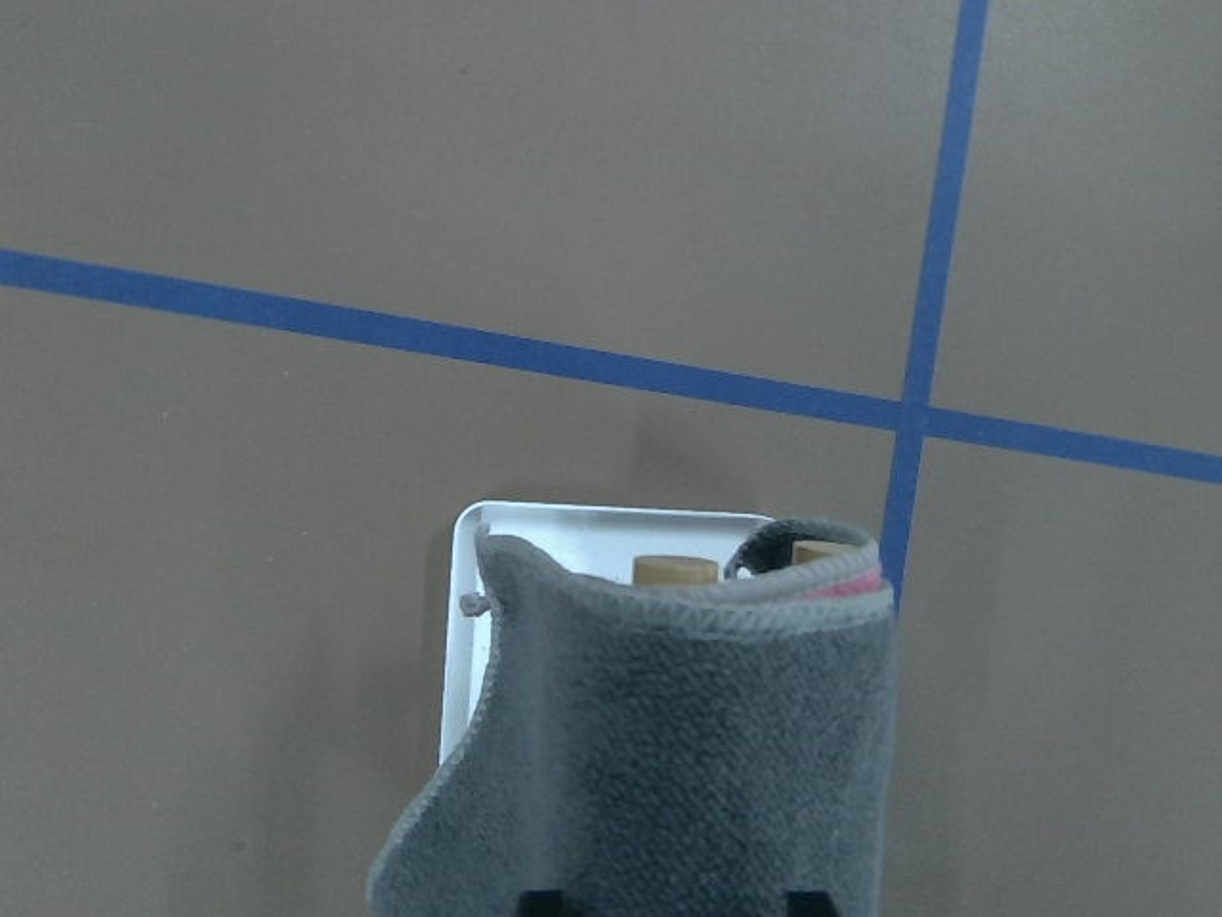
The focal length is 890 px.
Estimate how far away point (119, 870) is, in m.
0.255
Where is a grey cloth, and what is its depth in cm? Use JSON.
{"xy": [673, 753], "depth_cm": 14.3}
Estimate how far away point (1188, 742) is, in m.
0.322
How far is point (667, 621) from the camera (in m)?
0.141
